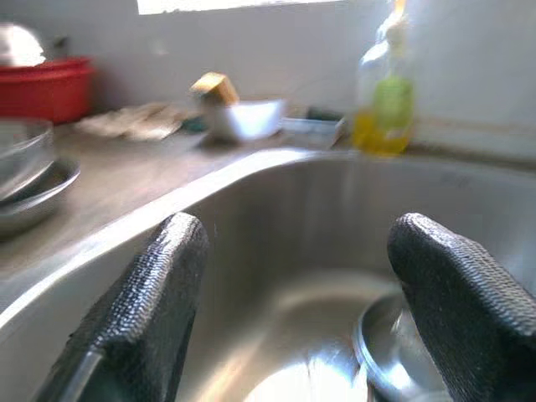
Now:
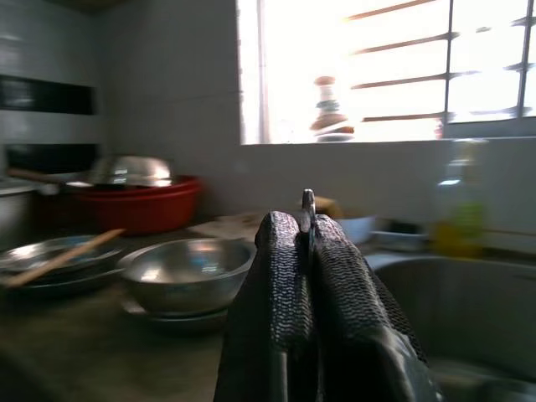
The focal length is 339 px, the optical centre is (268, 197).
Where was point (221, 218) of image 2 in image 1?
[123, 109]
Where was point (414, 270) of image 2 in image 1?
[321, 169]
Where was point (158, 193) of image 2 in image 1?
[19, 74]
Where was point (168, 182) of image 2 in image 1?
[40, 60]
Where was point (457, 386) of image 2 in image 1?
[358, 301]
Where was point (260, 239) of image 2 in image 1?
on the gripper
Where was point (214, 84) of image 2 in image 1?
out of view
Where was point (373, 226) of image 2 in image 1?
[284, 115]
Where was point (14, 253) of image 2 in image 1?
out of view
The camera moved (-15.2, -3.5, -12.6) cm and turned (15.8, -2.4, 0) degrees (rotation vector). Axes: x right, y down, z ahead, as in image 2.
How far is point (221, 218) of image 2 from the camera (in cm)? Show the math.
Same point in image 1: (123, 109)
Lens distortion: small
Corrected for the turn = (123, 109) rotated by (-15.8, 2.4, 0) degrees = (144, 205)
Shift in x = 144 - 221 = -77 px
Pixels from centre = 144 - 268 = -124 px
Depth = (focal length * move right - pixels from centre * move ahead) / shift = (339 * (-15.2) - (-124) * (-12.6)) / (-77) = (-5152.8 - 1562.4) / (-77) = -6715.2 / (-77) = 87.2 cm
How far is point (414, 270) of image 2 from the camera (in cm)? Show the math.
Same point in image 1: (321, 169)
Lens distortion: small
Corrected for the turn = (321, 169) rotated by (-15.8, 2.4, 0) degrees = (337, 264)
Shift in x = 337 - 414 = -77 px
Pixels from centre = 337 - 268 = 69 px
Depth = (focal length * move right - pixels from centre * move ahead) / shift = (339 * (-15.2) - 69 * (-12.6)) / (-77) = (-5152.8 - (-869.4)) / (-77) = -4283.4 / (-77) = 55.6 cm
